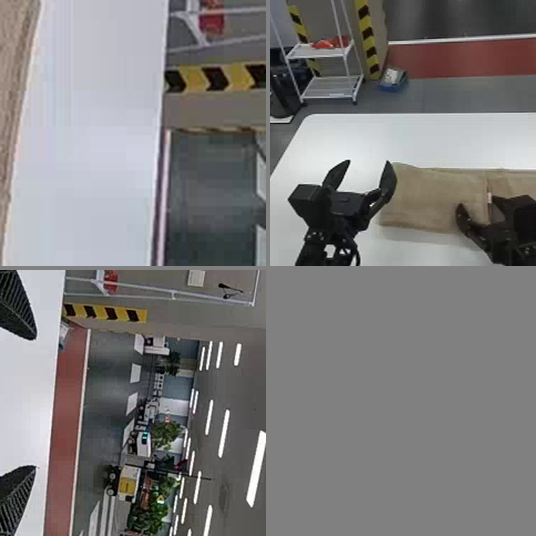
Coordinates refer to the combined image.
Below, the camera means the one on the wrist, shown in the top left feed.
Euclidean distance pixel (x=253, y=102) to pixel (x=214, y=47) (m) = 0.39
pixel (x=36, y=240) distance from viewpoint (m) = 0.31
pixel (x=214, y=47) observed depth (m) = 2.17
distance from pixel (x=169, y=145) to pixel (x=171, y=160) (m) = 0.15
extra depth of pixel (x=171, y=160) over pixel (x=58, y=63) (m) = 3.04
